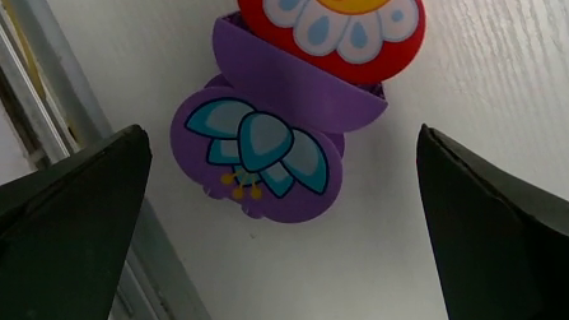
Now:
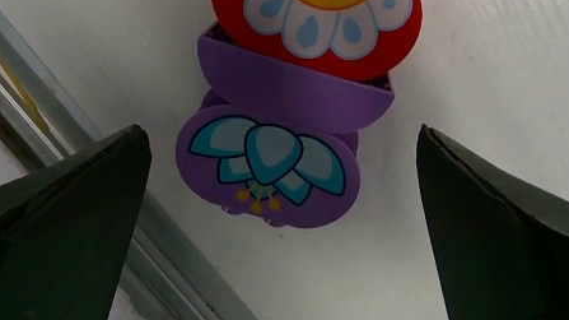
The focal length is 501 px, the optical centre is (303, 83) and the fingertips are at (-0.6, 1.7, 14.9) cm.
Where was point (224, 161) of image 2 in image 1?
[216, 142]
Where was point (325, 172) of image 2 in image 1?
[310, 168]
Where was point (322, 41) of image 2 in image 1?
[330, 41]
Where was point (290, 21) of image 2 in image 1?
[304, 17]
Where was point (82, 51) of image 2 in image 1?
[99, 25]
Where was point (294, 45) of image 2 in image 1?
[304, 40]
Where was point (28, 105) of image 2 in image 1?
[31, 67]
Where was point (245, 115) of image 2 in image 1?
[245, 100]
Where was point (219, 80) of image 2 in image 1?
[228, 63]
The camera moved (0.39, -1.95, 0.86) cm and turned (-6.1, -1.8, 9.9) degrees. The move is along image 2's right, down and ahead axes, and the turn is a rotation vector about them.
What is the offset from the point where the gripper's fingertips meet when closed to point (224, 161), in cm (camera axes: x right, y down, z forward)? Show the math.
In image 1: (216, 142)
Lens distortion: small
Without the rotation = (216, 142) rotated by (6.1, 1.8, -9.9) degrees = (239, 101)
Shift in y = 101 - 161 = -60 px
Pixels from centre = 101 - 83 = 18 px
Depth = (focal length * move down - pixels from centre * move ahead) / shift = (501 * (-1.95) - 18 * 0.86) / (-60) = (-976.95 - 15.48) / (-60) = -992.43 / (-60) = 16.5 cm
Right of the camera = (x - centre x) * depth / focal length = (224 - 303) * 16.5 / 501 = -2.6 cm
Down from the camera = (y - centre y) * depth / focal length = (161 - 83) * 16.5 / 501 = 2.6 cm
Offset = (right, down, depth) - fingertips = (-2.6, 2.6, 16.5) - (-0.6, 1.7, 14.9) = (-2.0, 0.9, 1.6) cm
If I closed now, would that point be between the fingertips? maybe
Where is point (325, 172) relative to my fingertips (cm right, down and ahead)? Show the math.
In image 1: (310, 168)
Lens distortion: small
Without the rotation = (310, 168) rotated by (6.1, 1.8, -9.9) degrees = (335, 110)
Shift in y = 110 - 172 = -62 px
Pixels from centre = 110 - 83 = 27 px
Depth = (focal length * move down - pixels from centre * move ahead) / shift = (501 * (-1.95) - 27 * 0.86) / (-62) = (-976.95 - 23.22) / (-62) = -1000.17 / (-62) = 16.1 cm
Right of the camera = (x - centre x) * depth / focal length = (325 - 303) * 16.1 / 501 = 0.7 cm
Down from the camera = (y - centre y) * depth / focal length = (172 - 83) * 16.1 / 501 = 2.9 cm
Offset = (right, down, depth) - fingertips = (0.7, 2.9, 16.1) - (-0.6, 1.7, 14.9) = (1.3, 1.2, 1.2) cm
If I closed now, would that point be between the fingertips? maybe
